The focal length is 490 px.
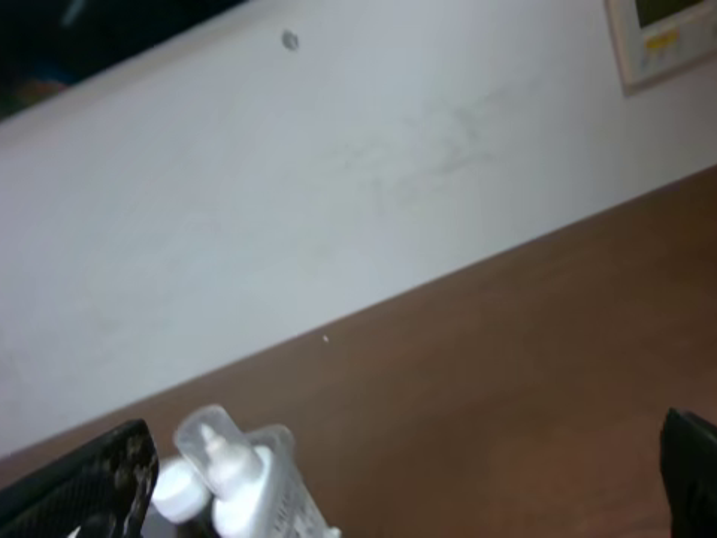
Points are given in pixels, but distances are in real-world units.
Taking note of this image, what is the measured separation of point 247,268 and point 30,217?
0.878 feet

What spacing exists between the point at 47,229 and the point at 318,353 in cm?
37.2

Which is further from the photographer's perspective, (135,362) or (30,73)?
(135,362)

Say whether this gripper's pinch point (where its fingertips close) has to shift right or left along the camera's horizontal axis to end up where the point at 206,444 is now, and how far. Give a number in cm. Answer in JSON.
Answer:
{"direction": "left", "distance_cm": 9.0}

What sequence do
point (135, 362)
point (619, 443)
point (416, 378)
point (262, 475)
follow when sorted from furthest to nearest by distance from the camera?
point (135, 362), point (416, 378), point (619, 443), point (262, 475)

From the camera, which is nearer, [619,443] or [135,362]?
[619,443]

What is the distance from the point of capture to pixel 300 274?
0.648 meters

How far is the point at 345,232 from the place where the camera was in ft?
2.060

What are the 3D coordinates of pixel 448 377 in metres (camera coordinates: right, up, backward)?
(0.086, -0.102, -0.452)

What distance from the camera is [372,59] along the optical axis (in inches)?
21.76

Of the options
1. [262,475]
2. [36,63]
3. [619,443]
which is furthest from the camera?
[36,63]

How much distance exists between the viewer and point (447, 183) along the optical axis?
0.604 m

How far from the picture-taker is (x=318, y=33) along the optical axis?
0.544 metres

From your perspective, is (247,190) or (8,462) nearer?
(247,190)

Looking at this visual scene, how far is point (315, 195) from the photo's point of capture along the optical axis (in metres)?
0.610

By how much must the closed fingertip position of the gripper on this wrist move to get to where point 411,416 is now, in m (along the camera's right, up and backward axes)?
(0.042, -0.096, -0.332)

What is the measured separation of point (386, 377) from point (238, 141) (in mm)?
327

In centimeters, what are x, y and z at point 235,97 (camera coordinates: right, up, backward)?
(-14.2, 19.9, -57.0)

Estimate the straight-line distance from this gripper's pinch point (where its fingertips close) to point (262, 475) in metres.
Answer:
0.217

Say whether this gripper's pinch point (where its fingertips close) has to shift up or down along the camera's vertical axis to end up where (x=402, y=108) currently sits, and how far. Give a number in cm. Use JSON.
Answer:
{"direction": "up", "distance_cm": 22.5}

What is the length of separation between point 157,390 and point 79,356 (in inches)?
4.40

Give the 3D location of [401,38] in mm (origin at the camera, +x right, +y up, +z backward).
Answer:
(49, 262, -545)

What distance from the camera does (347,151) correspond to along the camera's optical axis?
23.27 inches

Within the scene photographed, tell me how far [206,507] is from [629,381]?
1.003 feet

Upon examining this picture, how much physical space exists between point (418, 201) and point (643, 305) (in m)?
0.289

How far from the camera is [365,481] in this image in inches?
14.98

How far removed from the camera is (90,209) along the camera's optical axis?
616 millimetres
